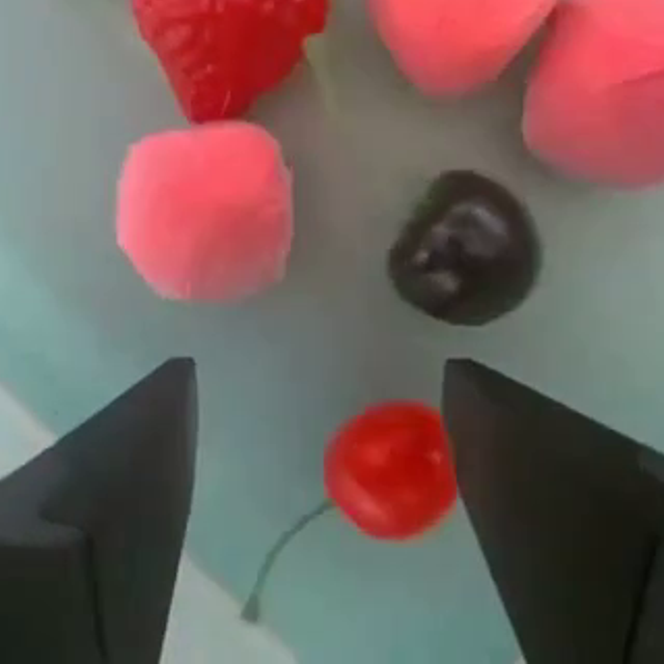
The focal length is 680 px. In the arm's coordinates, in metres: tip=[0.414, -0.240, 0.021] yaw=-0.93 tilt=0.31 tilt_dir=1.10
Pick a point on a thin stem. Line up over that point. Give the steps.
Thin stem: pixel (320, 511)
Going straight down, the gripper lands at: (331, 372)
Gap right in the picture: about -0.001 m
Gap up in the picture: about -0.030 m
Picture right, in the arm's axes = (cos(yaw), sin(yaw)) = (cos(-0.93), sin(-0.93)) = (0.598, -0.802)
Picture up, in the arm's axes = (-sin(yaw), cos(yaw)) = (0.802, 0.598)
Move = gap right * picture right + gap up * picture up = -0.001 * (0.598, -0.802) + (-0.030) * (0.802, 0.598) = (-0.025, -0.017) m
New position = tip + move = (0.414, -0.240) + (-0.025, -0.017) = (0.389, -0.257) m
Distance to move = sqrt((-0.025)^2 + (-0.017)^2) = 0.030 m
Lined up to begin with (within 0.02 m)? 0.030 >= 0.02, so no
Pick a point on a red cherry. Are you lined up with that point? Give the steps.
Red cherry: pixel (389, 453)
Going straight down, the gripper lands at: (331, 372)
Gap right in the picture: about 0.011 m
Gap up in the picture: about -0.012 m
Picture right, in the arm's axes = (cos(yaw), sin(yaw)) = (cos(-0.93), sin(-0.93)) = (0.598, -0.802)
Picture up, in the arm's axes = (-sin(yaw), cos(yaw)) = (0.802, 0.598)
Move = gap right * picture right + gap up * picture up = 0.011 * (0.598, -0.802) + (-0.012) * (0.802, 0.598) = (-0.003, -0.016) m
New position = tip + move = (0.414, -0.240) + (-0.003, -0.016) = (0.411, -0.256) m
Distance to move = sqrt((-0.003)^2 + (-0.016)^2) = 0.016 m
Lined up (within 0.02 m)? 0.016 < 0.02, so yes
